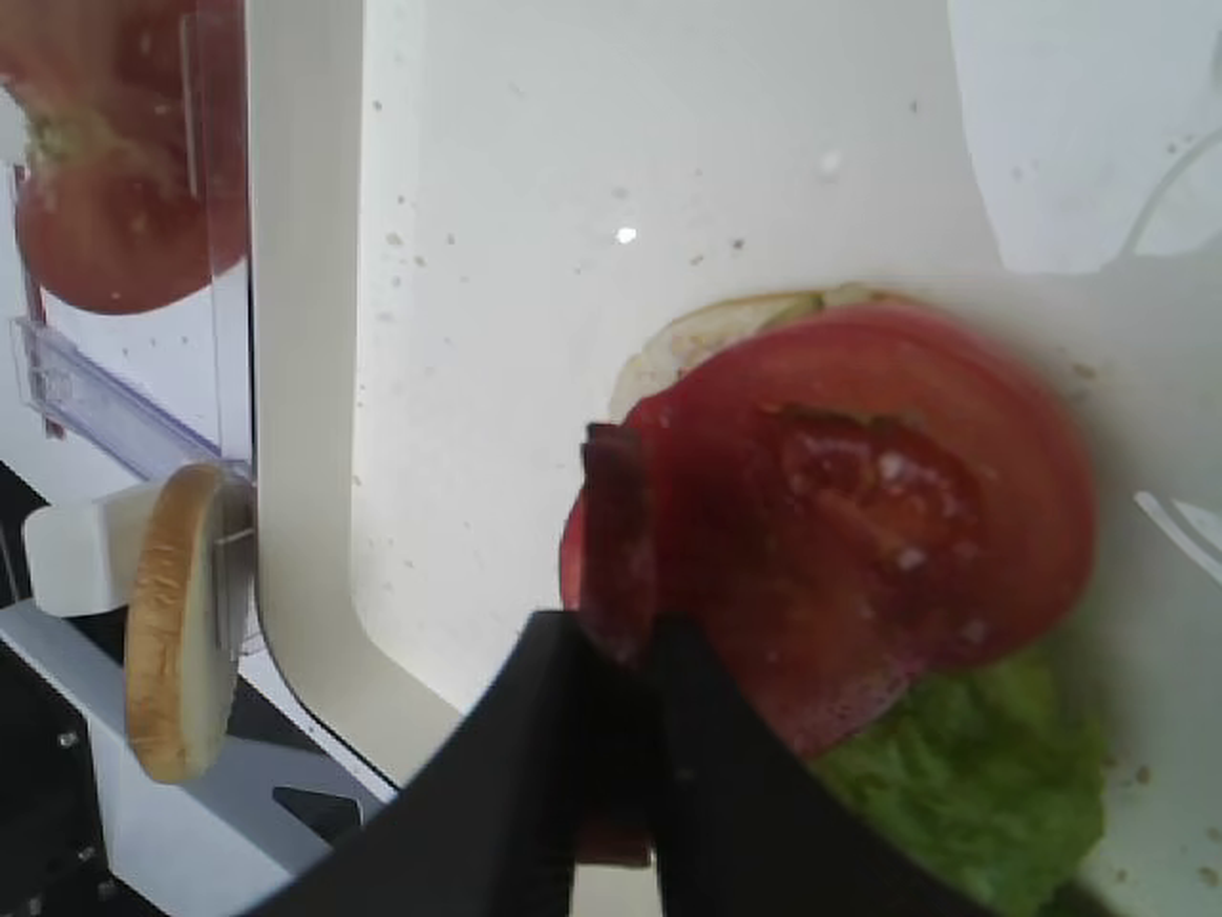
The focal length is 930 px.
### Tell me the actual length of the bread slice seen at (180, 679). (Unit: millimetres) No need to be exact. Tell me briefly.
My estimate is 80 mm.

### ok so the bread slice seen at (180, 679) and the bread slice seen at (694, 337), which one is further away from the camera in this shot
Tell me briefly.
The bread slice seen at (180, 679) is more distant.

